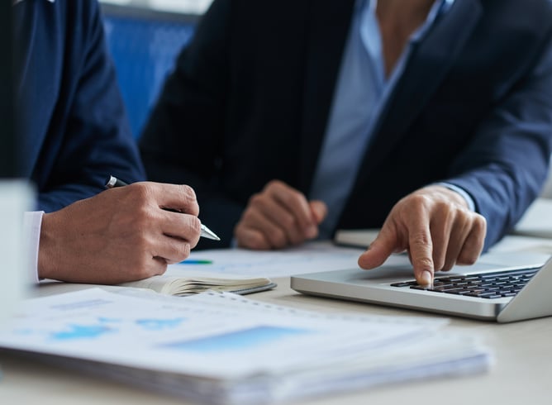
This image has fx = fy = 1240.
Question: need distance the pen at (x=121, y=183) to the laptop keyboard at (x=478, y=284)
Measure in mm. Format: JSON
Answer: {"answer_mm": 289}

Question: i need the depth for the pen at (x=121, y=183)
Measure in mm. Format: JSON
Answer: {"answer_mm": 984}

